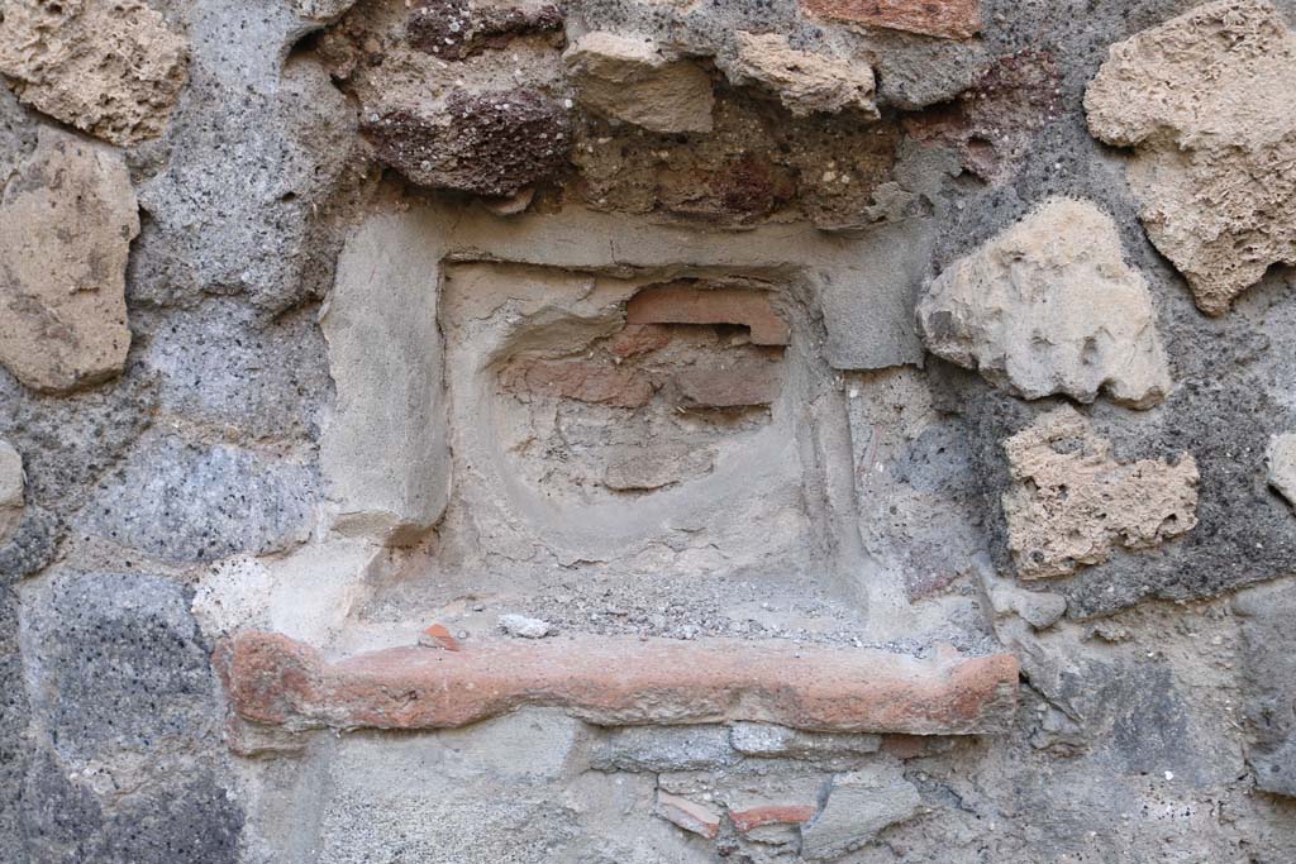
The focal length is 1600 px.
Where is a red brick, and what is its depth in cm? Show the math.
Location: (616, 685)
Edges: (222, 671), (1013, 691)
Size in the image = √((1013 - 222)² + (691 - 671)²) = 791 px
Physical size ≈ 47.4 cm
Distance = focal length × physical size / size in the image = 1600 × 47.4 / 791 = 95.9 cm
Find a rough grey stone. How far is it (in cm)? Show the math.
Location: (200, 500)
Edges: (77, 514), (314, 497)
Size in the image = √((314 - 77)² + (514 - 497)²) = 238 px
Physical size ≈ 14.4 cm
Distance = focal length × physical size / size in the image = 1600 × 14.4 / 238 = 96.8 cm
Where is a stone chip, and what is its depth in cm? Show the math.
Location: (1049, 313)
Edges: (935, 278), (1158, 343)
Size in the image = √((1158 - 935)² + (343 - 278)²) = 232 px
Physical size ≈ 13.6 cm
Distance = focal length × physical size / size in the image = 1600 × 13.6 / 232 = 93.8 cm
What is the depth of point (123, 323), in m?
0.953
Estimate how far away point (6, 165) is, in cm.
94.6
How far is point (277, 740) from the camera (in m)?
0.964
